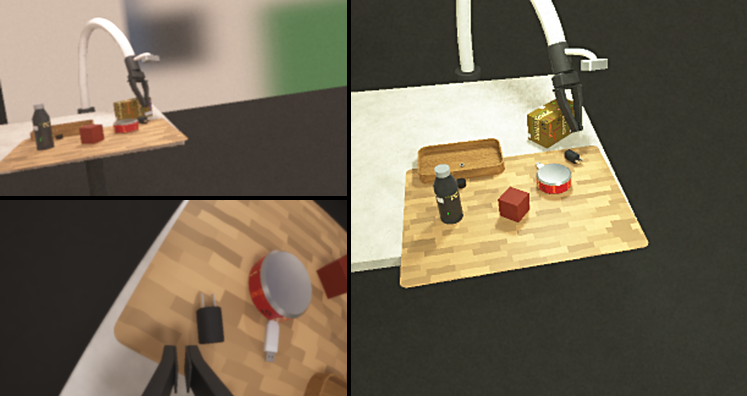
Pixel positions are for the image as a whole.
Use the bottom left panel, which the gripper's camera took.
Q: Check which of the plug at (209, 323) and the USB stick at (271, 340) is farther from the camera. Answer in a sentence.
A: It would be the USB stick.
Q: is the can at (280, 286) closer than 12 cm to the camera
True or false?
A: False
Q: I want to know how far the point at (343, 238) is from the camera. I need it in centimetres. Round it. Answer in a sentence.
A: It's 34 cm away.
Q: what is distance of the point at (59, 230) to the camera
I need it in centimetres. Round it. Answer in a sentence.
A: It's 89 cm away.
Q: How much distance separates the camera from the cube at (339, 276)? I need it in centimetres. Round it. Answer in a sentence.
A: I'd say 25 cm.
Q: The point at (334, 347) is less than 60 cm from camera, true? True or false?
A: True
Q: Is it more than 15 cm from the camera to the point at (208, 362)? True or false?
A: True
